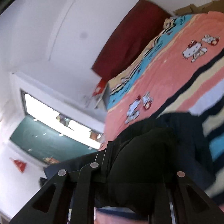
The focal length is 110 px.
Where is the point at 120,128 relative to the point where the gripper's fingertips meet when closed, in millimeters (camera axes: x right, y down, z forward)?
(45, 69, 605)

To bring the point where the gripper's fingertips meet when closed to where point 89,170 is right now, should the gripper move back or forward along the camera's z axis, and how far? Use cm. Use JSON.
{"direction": "back", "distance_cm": 5.5}

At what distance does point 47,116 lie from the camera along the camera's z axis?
7.200 feet

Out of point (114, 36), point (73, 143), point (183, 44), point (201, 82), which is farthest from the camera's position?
point (73, 143)

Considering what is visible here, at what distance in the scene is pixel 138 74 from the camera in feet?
3.219

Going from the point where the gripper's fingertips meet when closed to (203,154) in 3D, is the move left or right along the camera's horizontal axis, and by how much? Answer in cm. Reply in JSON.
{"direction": "right", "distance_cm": 18.1}

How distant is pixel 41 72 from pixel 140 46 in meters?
1.702

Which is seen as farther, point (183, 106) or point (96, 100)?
point (96, 100)

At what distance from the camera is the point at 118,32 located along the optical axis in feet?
3.943

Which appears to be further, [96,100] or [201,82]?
[96,100]

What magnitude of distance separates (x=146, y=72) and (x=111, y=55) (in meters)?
0.865

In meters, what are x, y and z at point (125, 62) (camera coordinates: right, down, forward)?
(0.184, -0.734, 1.444)

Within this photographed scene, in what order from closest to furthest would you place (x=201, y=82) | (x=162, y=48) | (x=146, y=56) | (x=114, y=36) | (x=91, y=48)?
(x=201, y=82) → (x=162, y=48) → (x=146, y=56) → (x=114, y=36) → (x=91, y=48)

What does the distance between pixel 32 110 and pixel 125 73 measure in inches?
87.19

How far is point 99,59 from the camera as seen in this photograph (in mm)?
1543

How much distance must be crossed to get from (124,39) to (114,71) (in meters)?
0.539

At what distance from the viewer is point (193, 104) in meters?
0.284

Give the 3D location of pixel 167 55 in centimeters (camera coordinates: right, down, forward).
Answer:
(39.2, -41.8, 61.4)

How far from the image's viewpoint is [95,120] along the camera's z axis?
1.586m

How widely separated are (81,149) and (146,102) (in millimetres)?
2013

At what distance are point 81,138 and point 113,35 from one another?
218.5 centimetres

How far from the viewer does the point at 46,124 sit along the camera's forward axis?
2.070 meters

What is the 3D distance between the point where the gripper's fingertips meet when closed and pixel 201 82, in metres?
0.368

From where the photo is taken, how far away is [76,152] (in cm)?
207.6

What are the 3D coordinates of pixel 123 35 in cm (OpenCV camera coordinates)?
(13.4, -107.6, 120.1)

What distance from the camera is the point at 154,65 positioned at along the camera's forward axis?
0.736 meters
